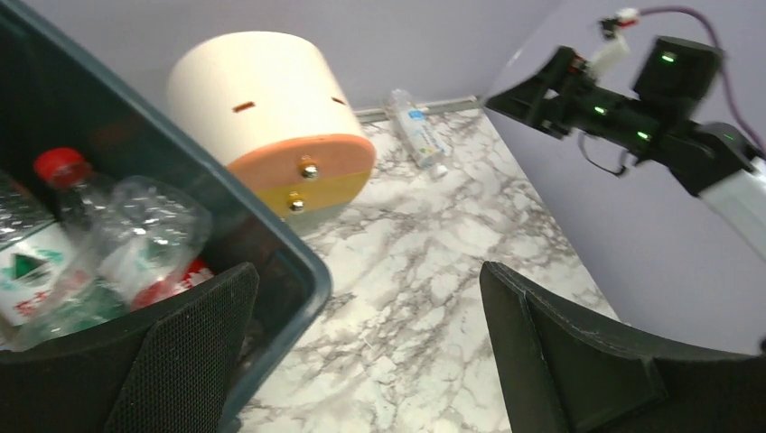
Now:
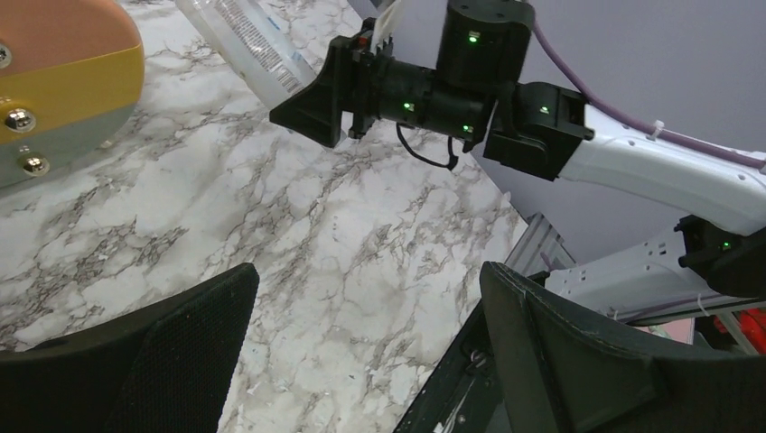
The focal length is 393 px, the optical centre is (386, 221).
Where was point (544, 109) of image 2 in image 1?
moved
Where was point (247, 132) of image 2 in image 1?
[409, 228]
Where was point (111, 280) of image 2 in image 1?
hidden
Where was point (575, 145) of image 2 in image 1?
moved
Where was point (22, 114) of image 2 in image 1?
[300, 203]
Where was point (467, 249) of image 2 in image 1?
hidden
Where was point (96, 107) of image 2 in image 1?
[331, 202]
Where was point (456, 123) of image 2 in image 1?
moved
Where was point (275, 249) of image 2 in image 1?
[415, 327]
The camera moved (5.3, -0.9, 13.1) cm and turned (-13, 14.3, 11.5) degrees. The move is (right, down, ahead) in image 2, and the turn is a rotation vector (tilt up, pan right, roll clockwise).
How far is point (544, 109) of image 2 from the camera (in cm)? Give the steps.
Match in image 1: it moved, so can't triangulate
Estimated depth ~ 33.9 cm
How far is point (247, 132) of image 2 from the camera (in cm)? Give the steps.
Match in image 1: (409, 228)
Lens distortion: small
Without the rotation = (409, 228) rotated by (13, -14.3, -11.5) degrees = (301, 142)
Parallax in x = 301 - 247 = 54 px
Pixels from centre = 301 - 386 = -85 px
Depth = (focal length * move right - pixels from centre * move ahead) / parallax = (393 * 5.3 - (-85) * 13.1) / 54 = (2082.9 - (-1113.5)) / 54 = 3196.4 / 54 = 59.2 cm
